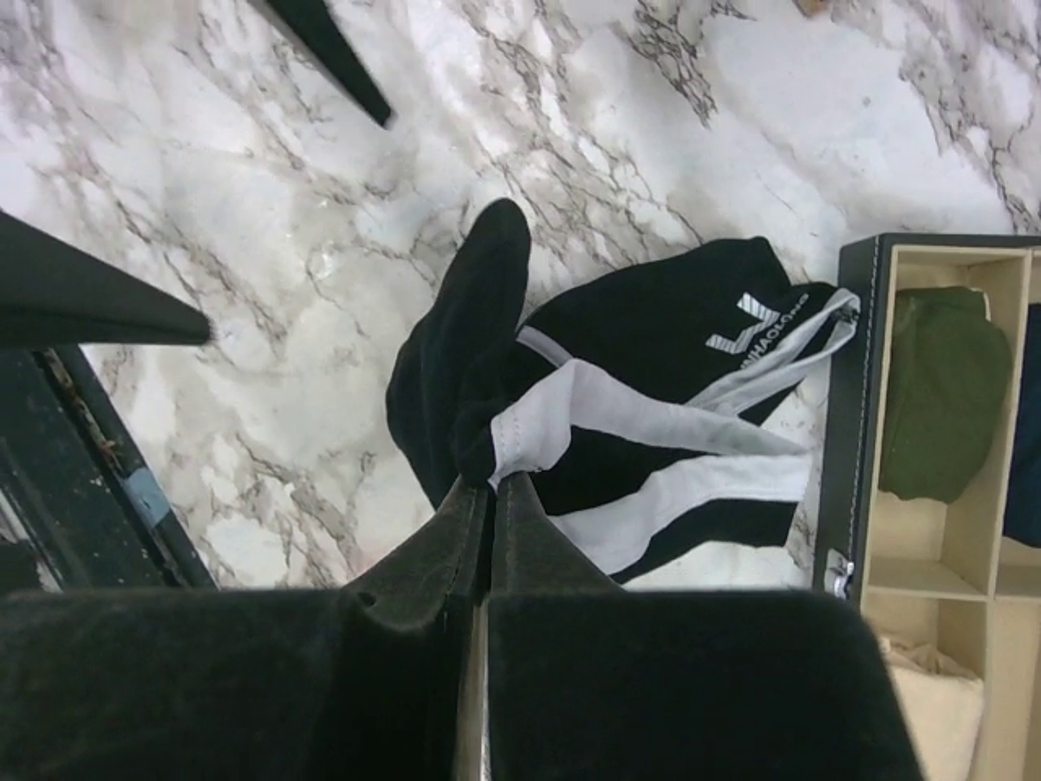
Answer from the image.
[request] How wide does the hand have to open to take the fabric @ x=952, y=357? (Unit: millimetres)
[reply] 50 mm
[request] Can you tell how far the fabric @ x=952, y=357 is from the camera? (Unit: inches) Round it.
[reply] The fabric @ x=952, y=357 sits about 12 in away.
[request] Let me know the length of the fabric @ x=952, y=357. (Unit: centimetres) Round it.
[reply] Somewhere around 10 cm.
